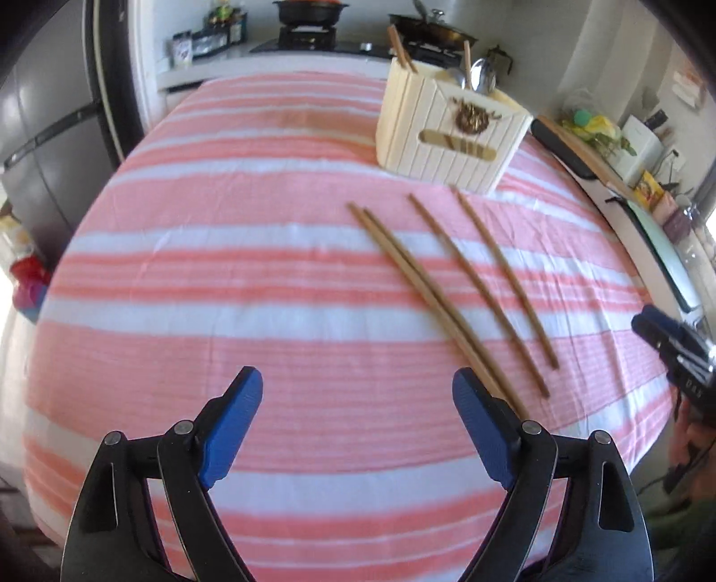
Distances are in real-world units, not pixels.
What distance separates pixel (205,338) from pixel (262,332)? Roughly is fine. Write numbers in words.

Four centimetres.

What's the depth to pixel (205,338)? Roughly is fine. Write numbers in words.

Sixteen centimetres.

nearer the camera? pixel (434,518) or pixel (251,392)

Pixel (251,392).

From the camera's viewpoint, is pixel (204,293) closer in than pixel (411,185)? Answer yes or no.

Yes.

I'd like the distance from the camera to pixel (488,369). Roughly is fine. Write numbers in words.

Eighteen centimetres.

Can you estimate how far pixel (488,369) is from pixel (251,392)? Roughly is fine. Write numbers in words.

Sixteen centimetres.

